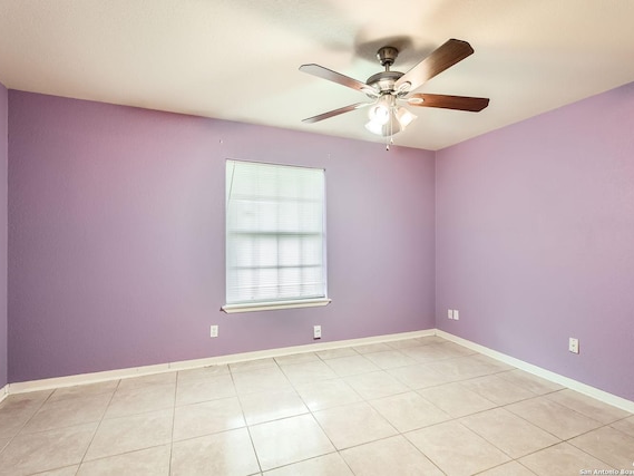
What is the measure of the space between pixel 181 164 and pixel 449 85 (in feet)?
7.96

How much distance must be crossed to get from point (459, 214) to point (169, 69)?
10.7 ft

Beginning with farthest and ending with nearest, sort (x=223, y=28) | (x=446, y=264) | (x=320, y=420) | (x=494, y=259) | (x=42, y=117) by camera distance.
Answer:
(x=446, y=264), (x=494, y=259), (x=42, y=117), (x=320, y=420), (x=223, y=28)

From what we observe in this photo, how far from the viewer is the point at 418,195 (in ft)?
13.2

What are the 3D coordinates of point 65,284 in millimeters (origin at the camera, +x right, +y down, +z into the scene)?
(-2099, 391, 2705)

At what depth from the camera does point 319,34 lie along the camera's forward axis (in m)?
1.77

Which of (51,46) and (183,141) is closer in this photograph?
(51,46)

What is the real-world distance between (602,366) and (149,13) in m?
3.84

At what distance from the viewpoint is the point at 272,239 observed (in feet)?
11.0

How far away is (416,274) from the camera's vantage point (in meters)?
4.01

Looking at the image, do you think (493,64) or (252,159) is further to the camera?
(252,159)

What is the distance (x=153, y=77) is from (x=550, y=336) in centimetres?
389

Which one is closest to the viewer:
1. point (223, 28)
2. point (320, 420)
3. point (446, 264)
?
point (223, 28)

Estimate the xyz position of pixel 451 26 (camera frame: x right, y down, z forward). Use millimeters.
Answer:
(725, -1134, 1667)

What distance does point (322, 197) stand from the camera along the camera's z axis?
3593 millimetres

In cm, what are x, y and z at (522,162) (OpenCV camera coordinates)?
(201, -74, 303)

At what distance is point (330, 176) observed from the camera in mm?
3592

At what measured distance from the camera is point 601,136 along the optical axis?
2.41m

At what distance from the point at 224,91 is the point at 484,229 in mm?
2951

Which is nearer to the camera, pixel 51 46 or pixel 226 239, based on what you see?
pixel 51 46

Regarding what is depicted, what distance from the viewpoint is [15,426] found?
213cm

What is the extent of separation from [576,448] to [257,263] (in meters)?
2.80

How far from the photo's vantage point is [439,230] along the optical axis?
13.3ft
